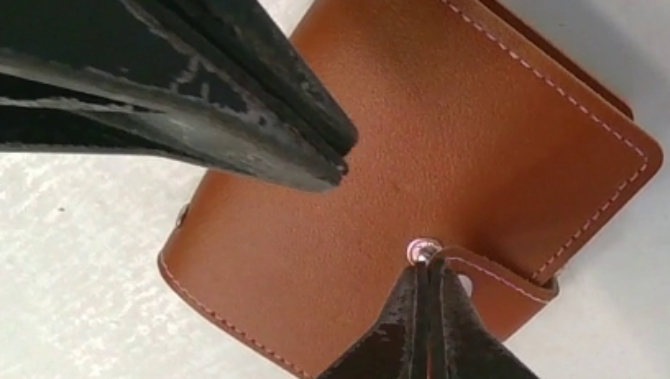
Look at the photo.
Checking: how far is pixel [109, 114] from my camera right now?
10.9 cm

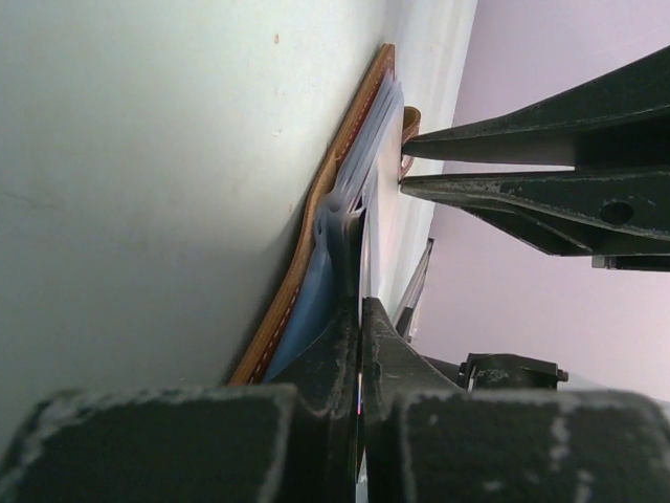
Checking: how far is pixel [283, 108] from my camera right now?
9.8 cm

